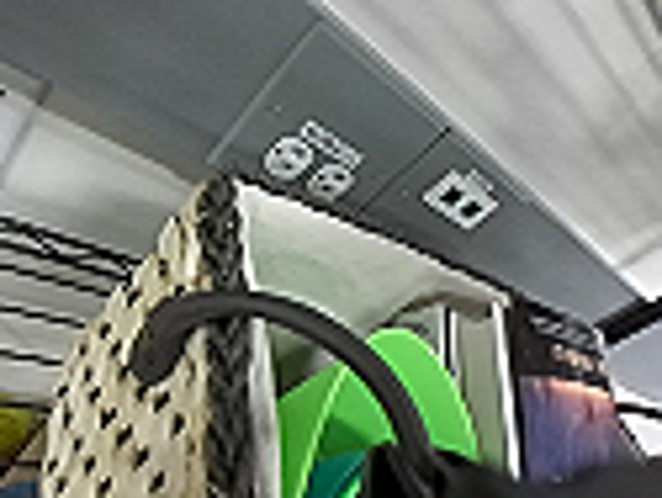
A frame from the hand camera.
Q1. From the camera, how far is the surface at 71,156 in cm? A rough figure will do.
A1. about 35 centimetres

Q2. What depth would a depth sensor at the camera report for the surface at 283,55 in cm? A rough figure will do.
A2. about 30 centimetres

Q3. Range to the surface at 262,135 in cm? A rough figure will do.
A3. about 32 centimetres

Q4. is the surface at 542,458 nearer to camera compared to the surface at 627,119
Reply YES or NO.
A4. YES

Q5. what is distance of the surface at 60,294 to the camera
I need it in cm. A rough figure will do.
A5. about 46 centimetres

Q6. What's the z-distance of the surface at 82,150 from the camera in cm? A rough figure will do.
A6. about 35 centimetres

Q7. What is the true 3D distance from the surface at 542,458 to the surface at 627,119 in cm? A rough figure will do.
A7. about 32 centimetres

